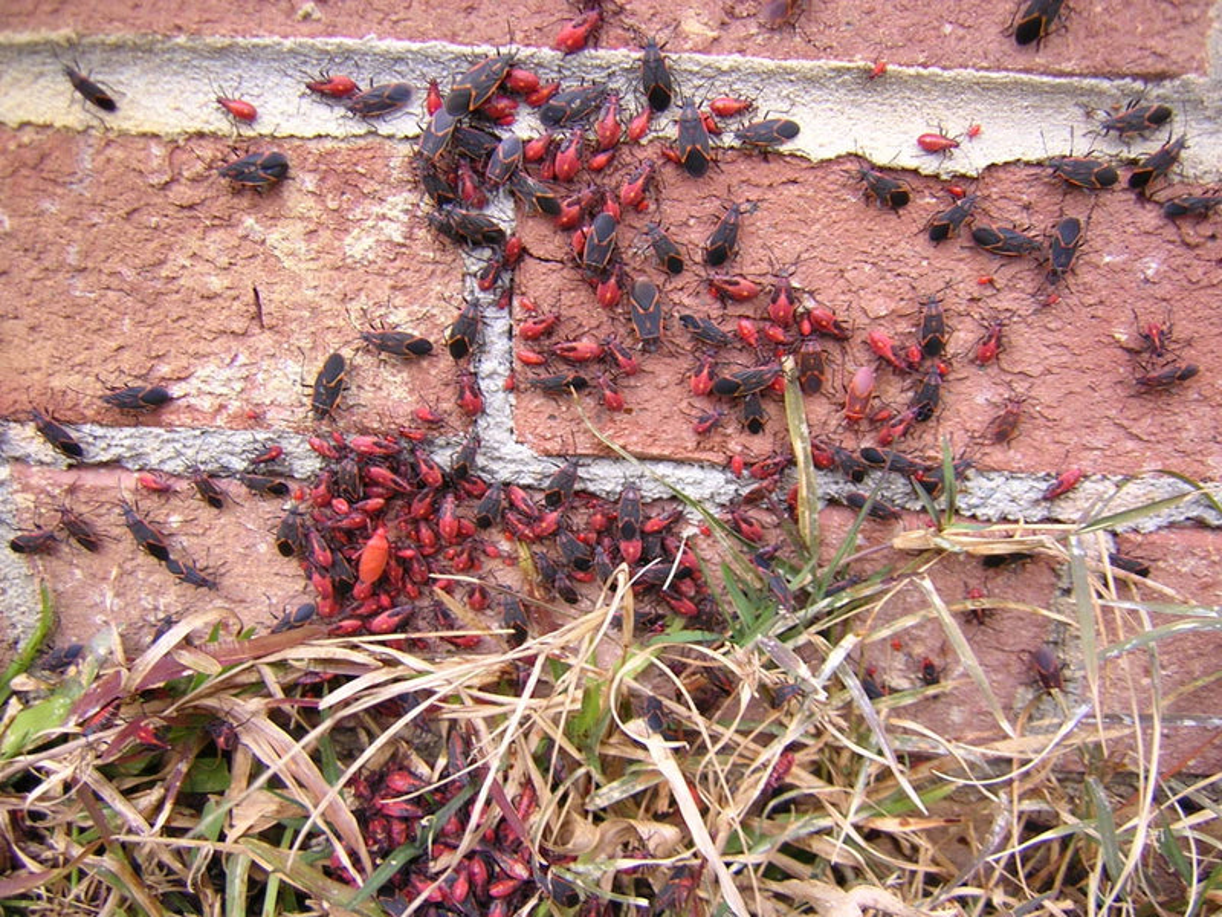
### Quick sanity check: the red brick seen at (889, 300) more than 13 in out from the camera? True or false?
False

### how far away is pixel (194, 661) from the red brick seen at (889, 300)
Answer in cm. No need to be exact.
15 cm

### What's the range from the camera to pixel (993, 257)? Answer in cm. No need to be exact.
19 cm

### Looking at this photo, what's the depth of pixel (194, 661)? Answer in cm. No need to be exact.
19 cm

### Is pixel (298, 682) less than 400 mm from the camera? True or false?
True

